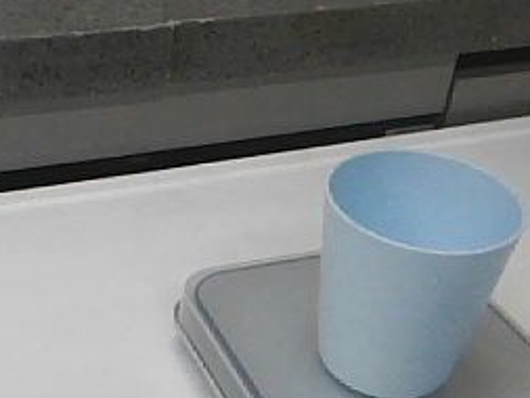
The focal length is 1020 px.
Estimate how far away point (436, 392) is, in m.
0.430
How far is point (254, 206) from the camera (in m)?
0.612
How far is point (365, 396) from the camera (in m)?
0.425
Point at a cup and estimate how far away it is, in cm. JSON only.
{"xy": [424, 227], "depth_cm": 43.0}
